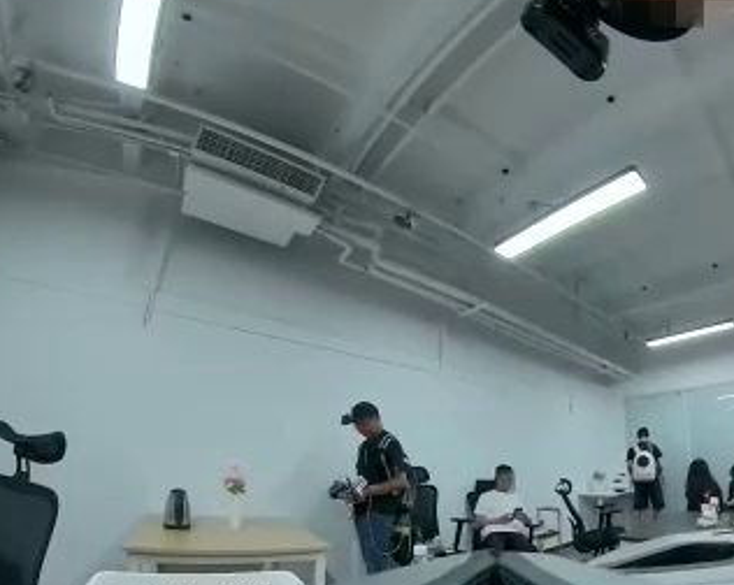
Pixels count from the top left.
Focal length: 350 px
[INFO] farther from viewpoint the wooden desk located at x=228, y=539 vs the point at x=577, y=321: the point at x=577, y=321
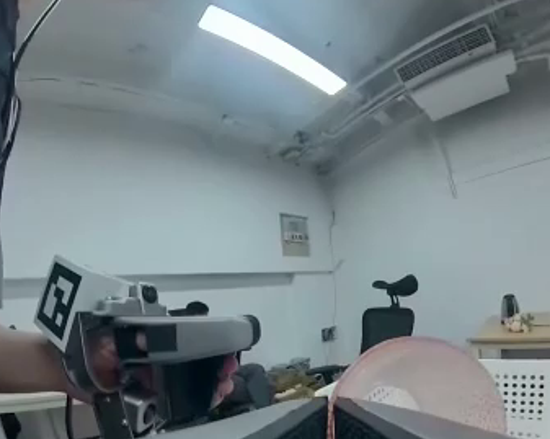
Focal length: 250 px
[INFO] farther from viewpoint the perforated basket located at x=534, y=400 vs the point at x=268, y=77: the point at x=268, y=77
